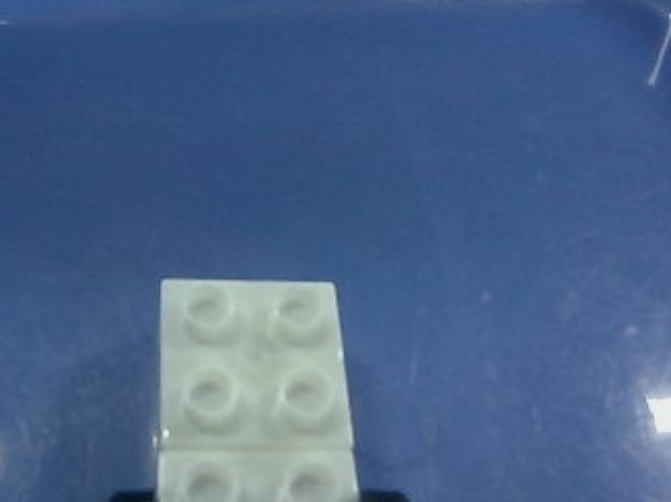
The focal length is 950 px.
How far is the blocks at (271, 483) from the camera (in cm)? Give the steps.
Actual span ≈ 3.2 cm
Opposite edges: (157, 483), (357, 483)
Span in pixels = 357 - 157 = 200 px
Distance = focal length × actual span / span in pixels = 950 × 3.2 / 200 = 15.2 cm
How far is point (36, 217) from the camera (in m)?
0.20
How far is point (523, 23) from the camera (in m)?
0.25
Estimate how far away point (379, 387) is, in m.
0.18
